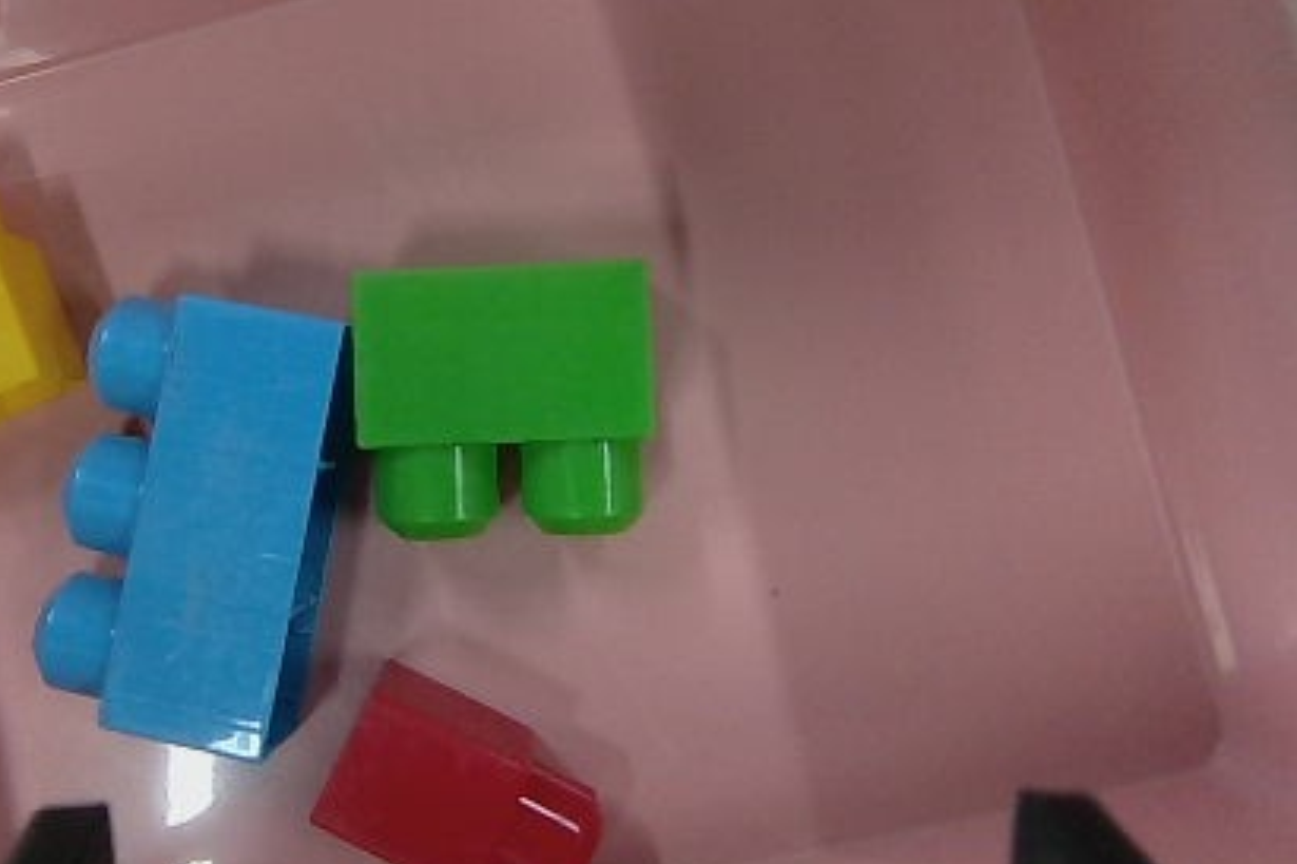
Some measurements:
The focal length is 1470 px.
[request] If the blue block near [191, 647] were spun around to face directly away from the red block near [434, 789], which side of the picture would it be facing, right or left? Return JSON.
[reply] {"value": "left"}
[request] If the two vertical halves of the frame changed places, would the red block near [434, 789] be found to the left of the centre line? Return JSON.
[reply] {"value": "no"}
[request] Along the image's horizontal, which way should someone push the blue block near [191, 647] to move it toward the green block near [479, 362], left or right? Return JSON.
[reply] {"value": "right"}
